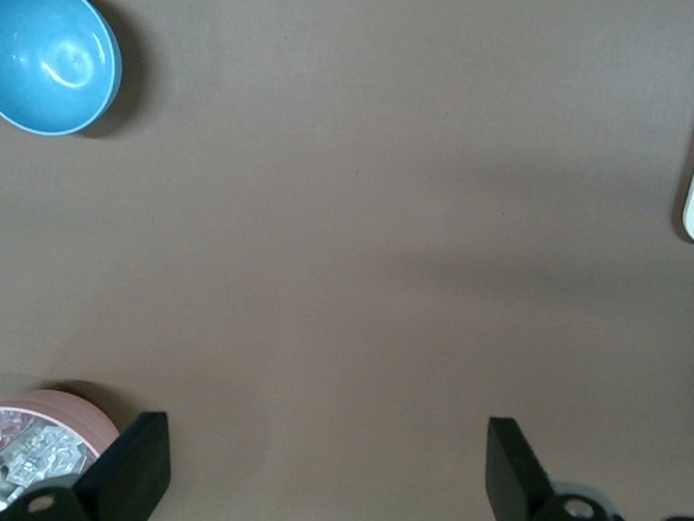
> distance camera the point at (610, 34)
Somewhere near 49.8 cm.
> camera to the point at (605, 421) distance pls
It's about 61.5 cm away.
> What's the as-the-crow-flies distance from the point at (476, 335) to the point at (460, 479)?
About 18.6 cm apart.
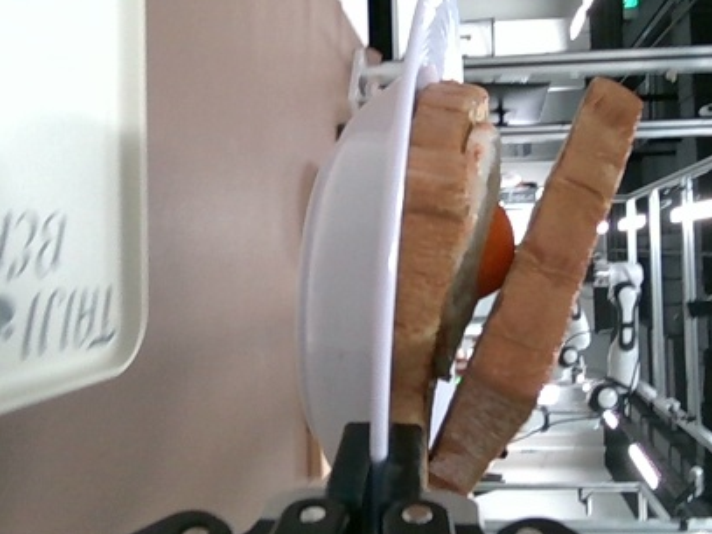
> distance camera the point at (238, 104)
Somewhere near 61.6 cm.
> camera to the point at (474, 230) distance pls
It's about 17.2 cm away.
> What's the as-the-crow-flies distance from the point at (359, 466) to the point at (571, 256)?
About 7.5 cm apart.
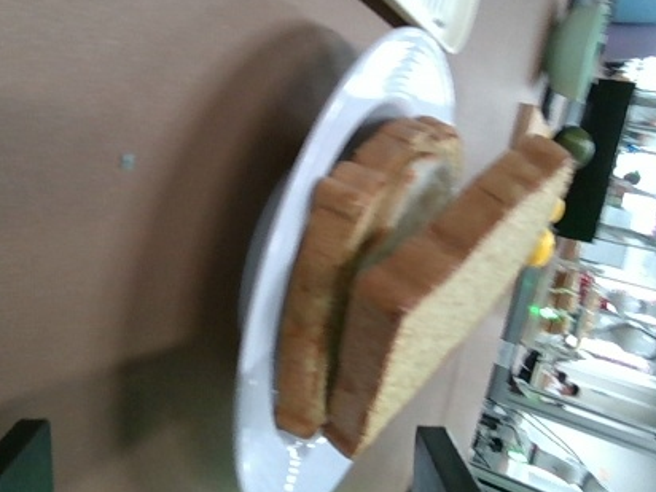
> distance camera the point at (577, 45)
Somewhere near 83.9 cm.
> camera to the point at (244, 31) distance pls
It's about 19.9 cm away.
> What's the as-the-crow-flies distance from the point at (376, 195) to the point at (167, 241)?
About 7.4 cm apart.
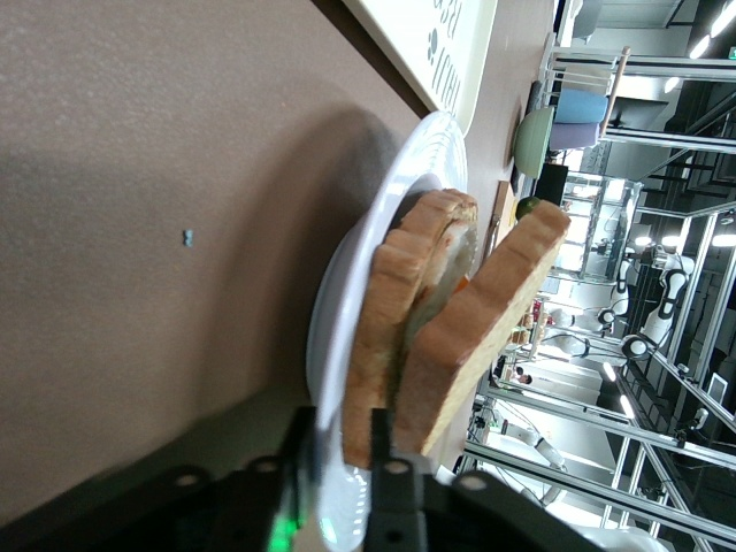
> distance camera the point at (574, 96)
Somewhere near 103.8 cm.
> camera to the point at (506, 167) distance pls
It's about 82.1 cm away.
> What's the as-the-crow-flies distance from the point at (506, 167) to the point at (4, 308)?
About 83.4 cm apart.
